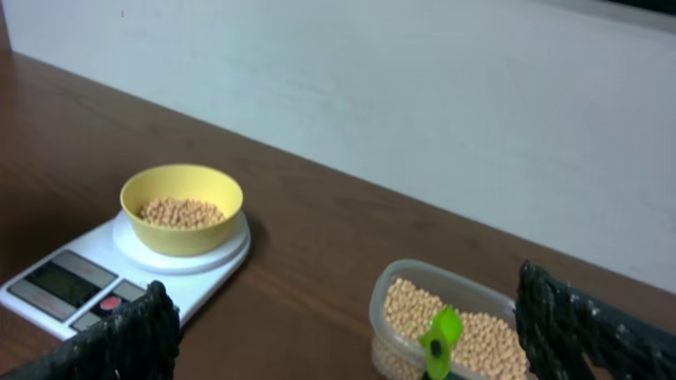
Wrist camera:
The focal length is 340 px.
Prompt: Please report the distance between the lens and the surface at (x=231, y=356). Reply in plain English.
Response: That's 0.306 m.

Prompt: Please report the distance between the lens and the surface at (x=97, y=243). Reply in plain English.
Response: That's 0.351 m.

Prompt: Please report the distance between the lens and the surface at (x=268, y=24). Reply in plain English.
Response: That's 0.607 m.

Prompt: Please report the distance between the lens and the surface at (x=118, y=175). Reply in plain English.
Response: That's 0.499 m.

Prompt: Please report the distance between the lens and the surface at (x=413, y=309). Reply in plain English.
Response: That's 0.346 m.

Prompt: Please report the distance between the lens and the surface at (x=577, y=131). Reply in plain English.
Response: That's 0.533 m.

Prompt: Estimate how far from the lens the surface at (x=342, y=222) is. Reply in plain English.
Response: Close to 0.528 m.

